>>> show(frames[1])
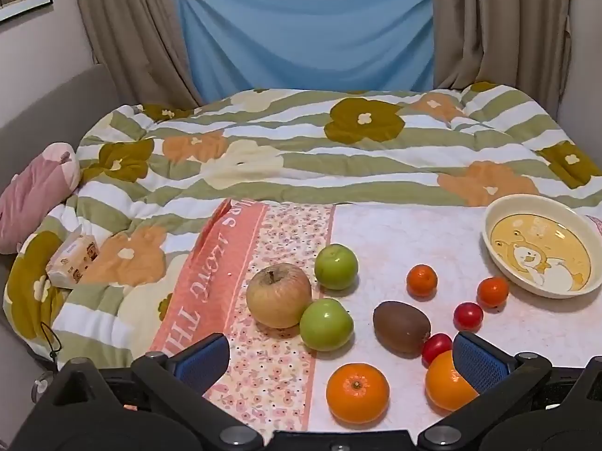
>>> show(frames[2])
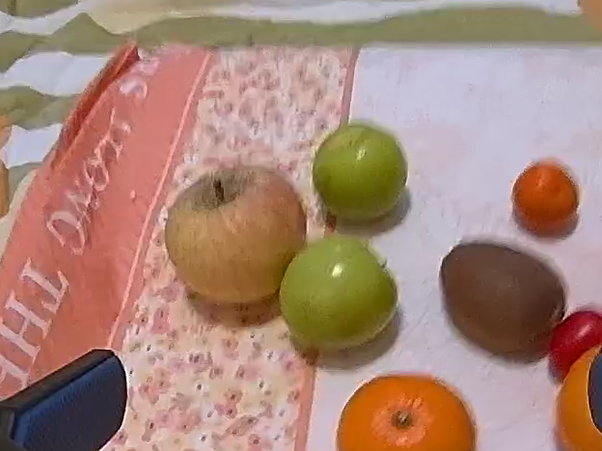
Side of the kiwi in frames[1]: right.
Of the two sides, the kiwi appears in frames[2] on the right.
